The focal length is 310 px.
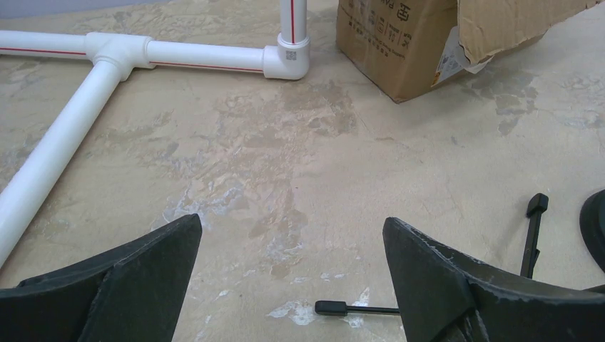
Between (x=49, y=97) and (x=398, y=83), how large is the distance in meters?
0.37

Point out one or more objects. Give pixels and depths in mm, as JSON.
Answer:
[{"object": "cardboard box", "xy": [399, 50], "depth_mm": 288}, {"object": "pipe elbow", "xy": [287, 60], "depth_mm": 316}]

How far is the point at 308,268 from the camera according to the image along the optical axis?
0.765 feet

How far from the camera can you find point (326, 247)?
0.795 feet

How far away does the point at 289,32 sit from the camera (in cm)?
29.3

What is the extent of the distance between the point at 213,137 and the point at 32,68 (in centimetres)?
24.2

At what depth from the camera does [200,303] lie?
21.7 cm

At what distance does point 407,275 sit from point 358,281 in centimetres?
12.4

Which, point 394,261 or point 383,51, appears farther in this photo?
point 383,51

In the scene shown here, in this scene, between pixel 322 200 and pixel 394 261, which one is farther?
pixel 322 200

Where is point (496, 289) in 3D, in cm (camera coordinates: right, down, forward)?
(4.1, 2.5, 6.6)

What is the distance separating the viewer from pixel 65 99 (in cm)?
32.2

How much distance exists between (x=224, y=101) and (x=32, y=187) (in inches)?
6.99

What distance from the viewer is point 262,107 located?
0.32m

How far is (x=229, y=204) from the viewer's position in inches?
10.26

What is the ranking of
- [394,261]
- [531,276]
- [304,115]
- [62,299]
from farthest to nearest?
[304,115]
[531,276]
[394,261]
[62,299]

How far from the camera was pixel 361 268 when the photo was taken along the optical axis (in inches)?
9.22

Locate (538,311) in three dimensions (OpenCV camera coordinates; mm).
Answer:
(39, 23, 51)
